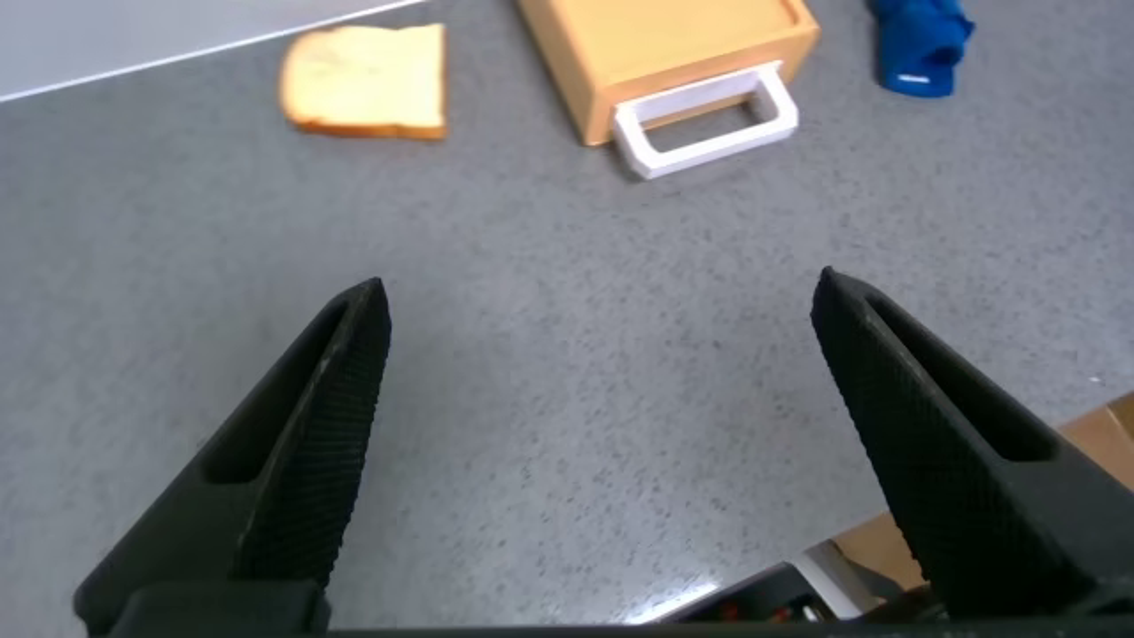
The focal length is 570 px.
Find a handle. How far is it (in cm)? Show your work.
Pixel: (753, 80)
Edges: (694, 82), (717, 159)
Span in the image = sqrt((717 - 694)**2 + (159 - 82)**2) = 80 px
Physical span ~ 6.5 cm
Depth = focal length * physical span / span in the image = 570 * 6.5 / 80 = 46.3 cm
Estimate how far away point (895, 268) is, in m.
0.474
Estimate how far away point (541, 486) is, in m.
0.399
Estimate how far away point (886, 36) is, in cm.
53.1
